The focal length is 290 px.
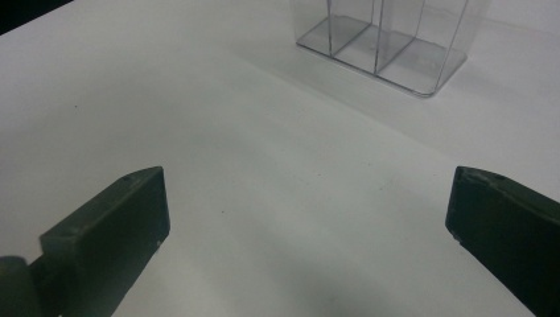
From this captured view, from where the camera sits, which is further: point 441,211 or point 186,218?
point 186,218

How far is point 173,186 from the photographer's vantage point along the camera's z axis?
18.8 cm

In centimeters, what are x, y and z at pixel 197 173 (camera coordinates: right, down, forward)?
(-5.4, 1.0, 19.1)

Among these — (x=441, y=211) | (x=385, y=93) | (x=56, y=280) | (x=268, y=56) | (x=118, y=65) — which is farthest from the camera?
(x=118, y=65)

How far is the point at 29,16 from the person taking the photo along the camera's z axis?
0.410 metres

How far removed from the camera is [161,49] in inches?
11.49

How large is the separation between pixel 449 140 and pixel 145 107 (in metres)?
0.228

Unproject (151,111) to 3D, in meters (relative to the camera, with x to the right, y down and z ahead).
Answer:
(-0.106, -0.038, 0.237)

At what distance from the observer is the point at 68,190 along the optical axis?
0.658 ft

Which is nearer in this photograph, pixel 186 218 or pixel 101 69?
pixel 186 218

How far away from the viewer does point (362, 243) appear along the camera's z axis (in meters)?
0.147

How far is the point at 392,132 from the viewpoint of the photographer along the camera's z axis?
7.24 inches

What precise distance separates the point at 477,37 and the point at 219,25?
0.235 meters

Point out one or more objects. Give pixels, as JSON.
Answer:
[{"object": "clear acrylic organiser", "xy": [386, 40]}]

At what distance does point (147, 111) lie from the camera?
238mm

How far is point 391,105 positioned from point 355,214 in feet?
0.284

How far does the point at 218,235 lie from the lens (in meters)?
0.162

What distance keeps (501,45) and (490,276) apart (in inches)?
6.91
